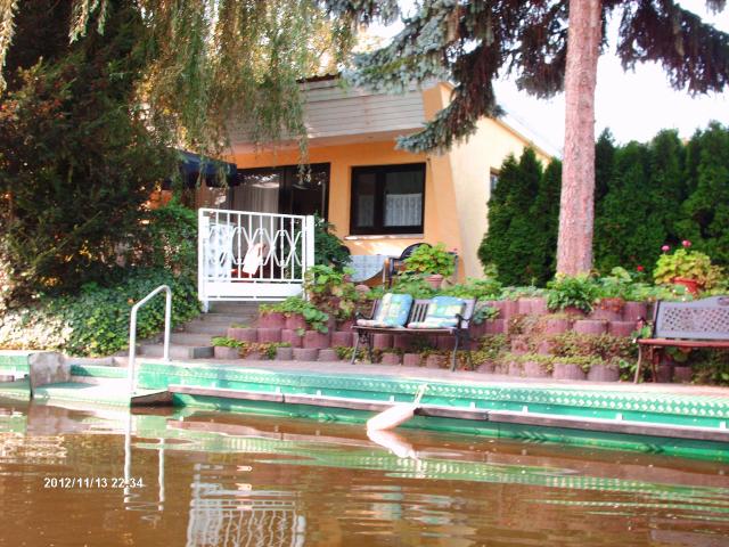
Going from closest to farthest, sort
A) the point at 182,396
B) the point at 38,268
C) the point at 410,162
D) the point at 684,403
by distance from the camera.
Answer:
the point at 684,403 < the point at 182,396 < the point at 38,268 < the point at 410,162

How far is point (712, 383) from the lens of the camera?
25.2 ft

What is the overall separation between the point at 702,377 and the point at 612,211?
174 inches

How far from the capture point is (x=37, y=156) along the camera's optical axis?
10695 mm

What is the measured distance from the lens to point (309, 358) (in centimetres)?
997

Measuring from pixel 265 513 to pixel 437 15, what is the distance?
7575 mm

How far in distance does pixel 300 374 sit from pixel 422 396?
142cm

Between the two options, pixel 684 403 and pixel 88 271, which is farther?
pixel 88 271

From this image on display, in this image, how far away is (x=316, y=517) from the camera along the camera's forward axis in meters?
4.04

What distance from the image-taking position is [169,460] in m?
5.42

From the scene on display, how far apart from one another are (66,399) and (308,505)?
17.4 ft

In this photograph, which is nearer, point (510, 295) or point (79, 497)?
point (79, 497)

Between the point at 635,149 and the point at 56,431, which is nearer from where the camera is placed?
the point at 56,431

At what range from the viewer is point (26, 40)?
11055 millimetres

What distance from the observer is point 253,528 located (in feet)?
12.6

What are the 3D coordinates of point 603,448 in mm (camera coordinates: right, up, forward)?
(1927, -1412, 6363)

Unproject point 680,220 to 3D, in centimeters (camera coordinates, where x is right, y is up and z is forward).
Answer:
(452, 76, 1127)

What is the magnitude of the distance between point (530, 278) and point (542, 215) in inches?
39.9

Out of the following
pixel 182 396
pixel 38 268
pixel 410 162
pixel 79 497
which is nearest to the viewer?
pixel 79 497

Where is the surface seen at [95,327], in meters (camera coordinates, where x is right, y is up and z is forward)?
(-3.65, -0.73, 10.69)

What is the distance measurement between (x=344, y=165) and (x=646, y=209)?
585cm

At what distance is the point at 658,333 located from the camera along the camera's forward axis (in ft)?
25.6

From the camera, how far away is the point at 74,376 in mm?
9352
